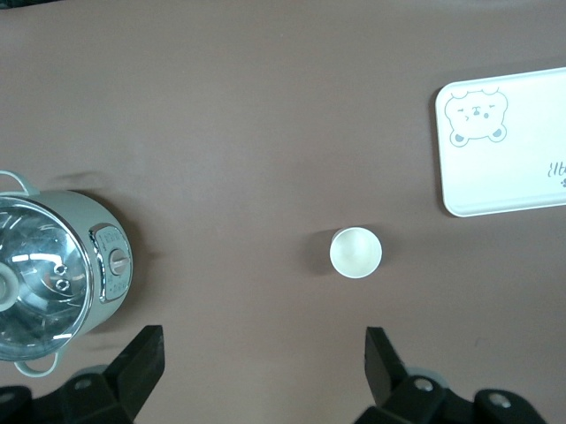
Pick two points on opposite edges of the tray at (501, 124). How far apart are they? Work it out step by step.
Actual size ~ 22.2 cm
Opposite edges: (498, 77), (512, 211)
Apparent size = sqrt((512 - 498)**2 + (211 - 77)**2) = 135 px
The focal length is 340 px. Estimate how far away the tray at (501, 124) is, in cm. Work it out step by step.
Depth = focal length * actual size / apparent size = 340 * 22.2 / 135 = 55.9 cm
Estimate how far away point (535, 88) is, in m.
0.556
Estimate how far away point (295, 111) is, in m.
0.577
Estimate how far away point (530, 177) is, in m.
0.570
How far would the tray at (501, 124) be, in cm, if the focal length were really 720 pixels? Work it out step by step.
Depth = focal length * actual size / apparent size = 720 * 22.2 / 135 = 118.4 cm
